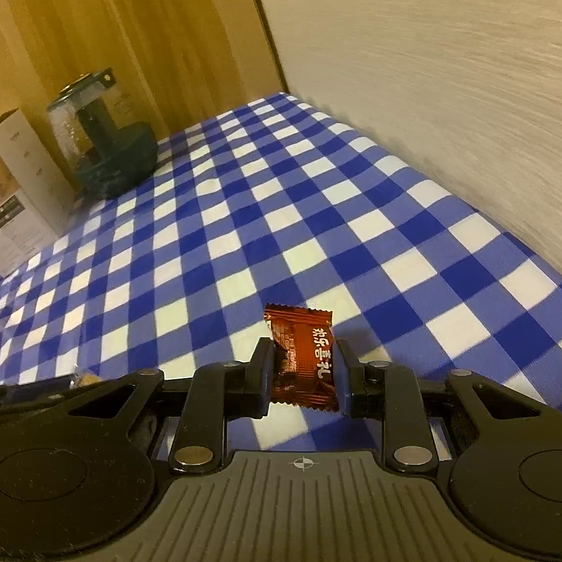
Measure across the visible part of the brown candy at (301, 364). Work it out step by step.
True span ≈ 3.9 cm
Edge pixels: (297, 307), (304, 406)
Span in pixels = √((304 − 297)² + (406 − 307)²) = 99 px
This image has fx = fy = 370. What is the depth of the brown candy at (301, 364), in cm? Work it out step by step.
Depth = focal length × true span / span in pixels = 370 × 3.9 / 99 = 14.6 cm
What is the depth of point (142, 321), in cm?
26.8
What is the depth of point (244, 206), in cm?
34.3
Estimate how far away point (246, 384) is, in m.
0.09
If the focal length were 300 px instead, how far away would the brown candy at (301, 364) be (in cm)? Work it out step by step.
Depth = focal length × true span / span in pixels = 300 × 3.9 / 99 = 11.8 cm
